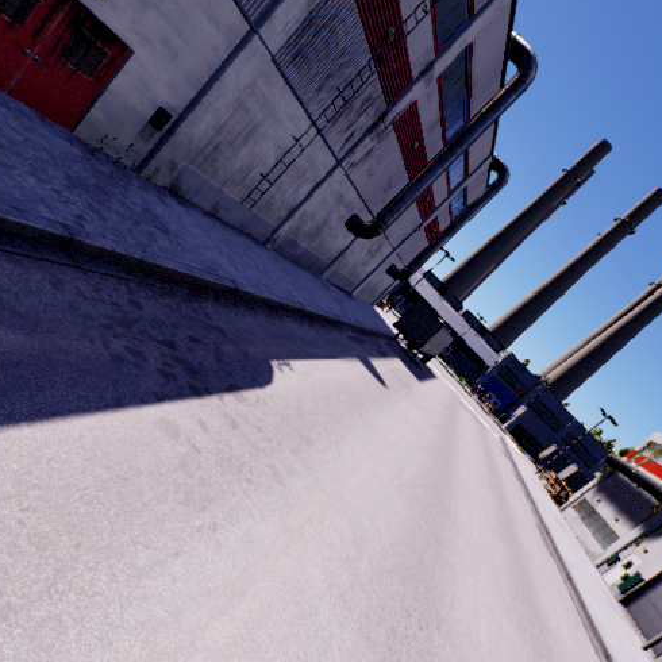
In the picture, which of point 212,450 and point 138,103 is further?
point 138,103

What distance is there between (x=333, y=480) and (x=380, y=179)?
1934cm

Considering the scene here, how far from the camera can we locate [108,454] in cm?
451

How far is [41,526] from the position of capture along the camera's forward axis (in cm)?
345

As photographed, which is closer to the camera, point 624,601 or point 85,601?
point 85,601

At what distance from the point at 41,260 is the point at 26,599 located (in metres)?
4.78

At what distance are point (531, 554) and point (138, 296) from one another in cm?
1684

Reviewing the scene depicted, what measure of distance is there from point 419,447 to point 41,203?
12.7 meters

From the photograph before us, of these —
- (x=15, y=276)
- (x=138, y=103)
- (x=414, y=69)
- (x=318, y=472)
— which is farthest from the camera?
(x=414, y=69)

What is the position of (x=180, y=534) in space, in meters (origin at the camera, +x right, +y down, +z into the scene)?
(-1.54, 2.10, 4.38)

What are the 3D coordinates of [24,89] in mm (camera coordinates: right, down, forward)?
(-6330, -4962, 9677)

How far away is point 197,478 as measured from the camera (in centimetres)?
522

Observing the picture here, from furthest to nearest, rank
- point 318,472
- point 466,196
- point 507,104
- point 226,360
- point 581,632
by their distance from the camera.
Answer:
point 466,196 > point 507,104 > point 581,632 > point 226,360 > point 318,472

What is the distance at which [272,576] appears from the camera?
4.87 m

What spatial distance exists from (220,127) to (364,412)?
31.8ft

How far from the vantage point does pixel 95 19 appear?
959cm

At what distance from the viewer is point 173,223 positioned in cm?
1169

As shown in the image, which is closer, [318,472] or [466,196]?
[318,472]

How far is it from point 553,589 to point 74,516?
16682mm

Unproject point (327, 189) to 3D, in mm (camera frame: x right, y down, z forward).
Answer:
(-104, -6406, 20394)

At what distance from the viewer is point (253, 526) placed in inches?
209

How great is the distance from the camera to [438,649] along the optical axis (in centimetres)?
625

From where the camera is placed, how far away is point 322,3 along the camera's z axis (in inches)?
507
